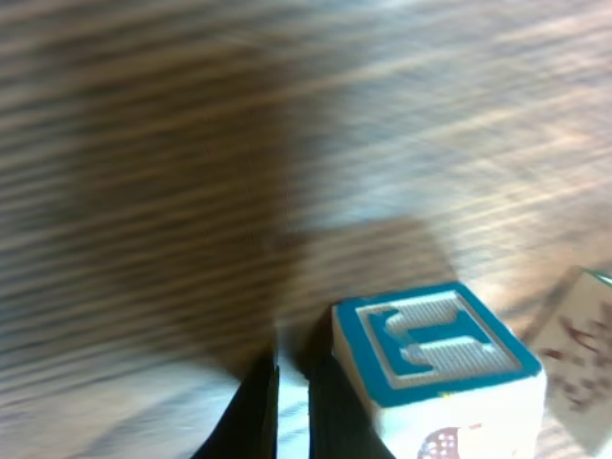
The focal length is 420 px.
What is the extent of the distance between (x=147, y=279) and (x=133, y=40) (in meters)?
0.044

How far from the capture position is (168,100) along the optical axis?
0.068 metres

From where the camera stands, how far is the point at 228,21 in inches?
2.55

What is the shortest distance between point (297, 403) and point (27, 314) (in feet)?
0.208

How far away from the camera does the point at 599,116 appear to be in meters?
0.084

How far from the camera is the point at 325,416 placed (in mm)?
67

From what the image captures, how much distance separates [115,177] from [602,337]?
0.103 m

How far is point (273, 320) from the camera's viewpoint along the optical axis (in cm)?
9.0

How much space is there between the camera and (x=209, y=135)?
72mm

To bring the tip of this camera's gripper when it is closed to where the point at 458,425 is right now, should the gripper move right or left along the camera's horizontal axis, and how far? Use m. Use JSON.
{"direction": "right", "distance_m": 0.031}

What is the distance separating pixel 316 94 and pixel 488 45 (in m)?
0.032

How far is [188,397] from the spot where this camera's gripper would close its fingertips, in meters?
0.023

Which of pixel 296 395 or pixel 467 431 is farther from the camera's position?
pixel 296 395

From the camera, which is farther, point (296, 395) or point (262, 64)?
point (296, 395)

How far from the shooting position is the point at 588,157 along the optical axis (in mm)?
87

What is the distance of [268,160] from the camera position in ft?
0.247

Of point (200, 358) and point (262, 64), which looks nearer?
point (262, 64)

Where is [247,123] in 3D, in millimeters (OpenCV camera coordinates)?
(-10, -19, 72)

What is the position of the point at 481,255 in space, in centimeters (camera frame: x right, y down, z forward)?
(3.9, 0.6, 9.3)

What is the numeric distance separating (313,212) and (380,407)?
1.44 inches

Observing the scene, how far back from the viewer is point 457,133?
0.080m

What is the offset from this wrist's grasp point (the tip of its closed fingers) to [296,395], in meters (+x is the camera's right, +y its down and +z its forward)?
(0.003, 0.007, 0.006)

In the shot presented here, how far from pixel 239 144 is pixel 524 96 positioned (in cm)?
5.4

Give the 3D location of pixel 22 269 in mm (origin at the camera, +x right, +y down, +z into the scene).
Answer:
(-54, 8, 75)
